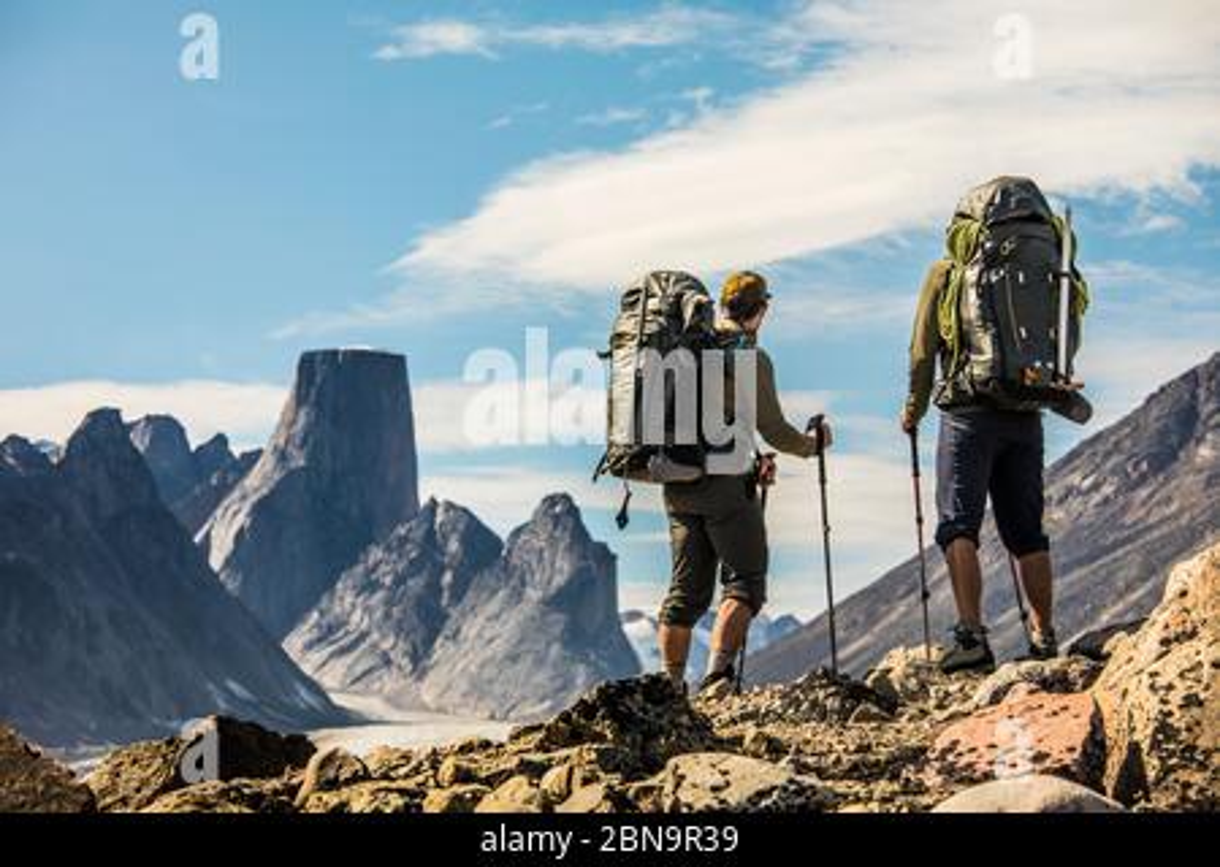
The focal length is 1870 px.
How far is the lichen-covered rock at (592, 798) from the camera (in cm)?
890.6
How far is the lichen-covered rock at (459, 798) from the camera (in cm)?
947.7
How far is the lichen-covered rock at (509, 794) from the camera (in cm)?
925.4
